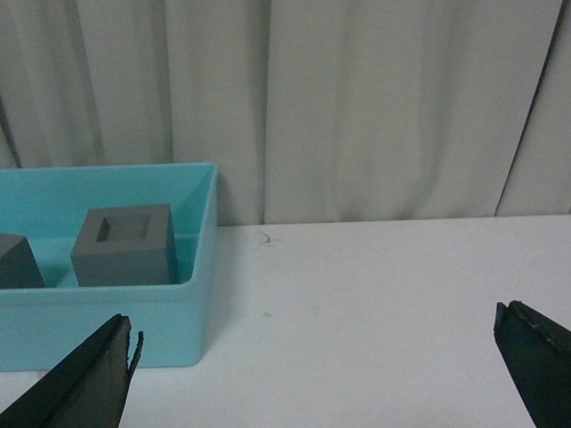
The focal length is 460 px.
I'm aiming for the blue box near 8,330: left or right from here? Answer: Looks like left.
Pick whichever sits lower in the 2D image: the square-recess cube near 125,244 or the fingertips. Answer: In the 2D image, the fingertips appear lower than the square-recess cube near 125,244.
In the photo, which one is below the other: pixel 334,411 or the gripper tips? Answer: In the photo, pixel 334,411 is below the gripper tips.
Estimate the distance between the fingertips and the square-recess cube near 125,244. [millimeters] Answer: approx 367 mm
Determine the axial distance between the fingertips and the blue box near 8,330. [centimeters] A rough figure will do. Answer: Around 20 cm forward.
